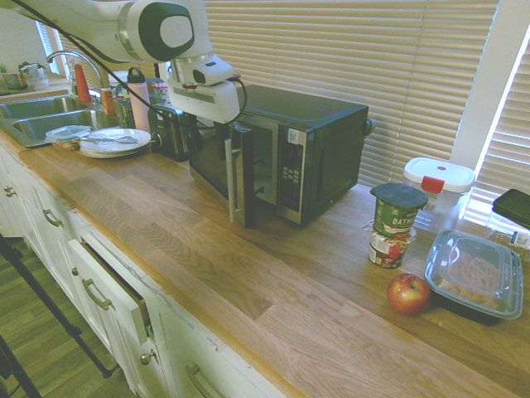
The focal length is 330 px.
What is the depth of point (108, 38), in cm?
53.7
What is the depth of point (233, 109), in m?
0.63
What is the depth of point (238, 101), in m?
0.64
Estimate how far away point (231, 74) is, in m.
0.62
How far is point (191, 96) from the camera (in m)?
0.68
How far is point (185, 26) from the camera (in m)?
0.54
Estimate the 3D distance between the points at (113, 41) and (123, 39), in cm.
2.9
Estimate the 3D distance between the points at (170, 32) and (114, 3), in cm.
10.7
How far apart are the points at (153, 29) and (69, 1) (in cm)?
13.3
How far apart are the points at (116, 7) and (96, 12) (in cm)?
4.1
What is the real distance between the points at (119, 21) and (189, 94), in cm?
19.6
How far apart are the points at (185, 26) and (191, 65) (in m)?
0.07
